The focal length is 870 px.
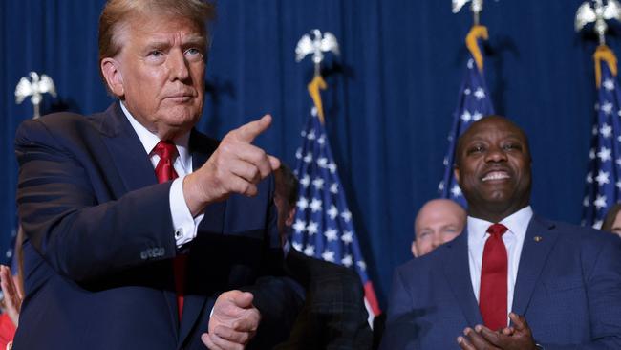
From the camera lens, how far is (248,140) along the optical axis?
4.22 ft

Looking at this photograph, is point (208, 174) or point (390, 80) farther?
point (390, 80)

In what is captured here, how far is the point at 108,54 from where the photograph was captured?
5.75 feet

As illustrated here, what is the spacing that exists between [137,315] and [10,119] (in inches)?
171

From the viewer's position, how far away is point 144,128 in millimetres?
1690

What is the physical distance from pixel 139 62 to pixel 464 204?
307 cm

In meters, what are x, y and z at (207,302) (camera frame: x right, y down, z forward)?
(-0.18, 0.23, 1.55)

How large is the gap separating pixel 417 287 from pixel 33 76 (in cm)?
317

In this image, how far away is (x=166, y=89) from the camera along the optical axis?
5.39 feet

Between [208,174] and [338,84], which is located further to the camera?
[338,84]

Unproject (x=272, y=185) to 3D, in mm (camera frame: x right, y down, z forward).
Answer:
(-78, 21, 1804)

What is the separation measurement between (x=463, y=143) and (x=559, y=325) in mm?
939

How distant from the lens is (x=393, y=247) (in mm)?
5043

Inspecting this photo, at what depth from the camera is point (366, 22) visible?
5.23 m

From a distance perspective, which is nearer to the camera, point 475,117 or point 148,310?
point 148,310

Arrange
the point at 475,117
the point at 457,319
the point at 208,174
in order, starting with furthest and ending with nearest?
the point at 475,117 → the point at 457,319 → the point at 208,174

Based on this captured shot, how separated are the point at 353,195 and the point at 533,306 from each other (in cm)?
247

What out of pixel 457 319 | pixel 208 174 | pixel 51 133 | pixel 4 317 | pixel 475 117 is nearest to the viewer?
pixel 208 174

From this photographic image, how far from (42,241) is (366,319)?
242 cm

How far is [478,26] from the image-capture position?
4.84 meters

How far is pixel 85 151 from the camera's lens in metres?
1.55

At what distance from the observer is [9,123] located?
17.9 ft

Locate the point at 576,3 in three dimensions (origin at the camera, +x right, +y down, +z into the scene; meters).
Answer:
(1.54, -0.99, 5.06)
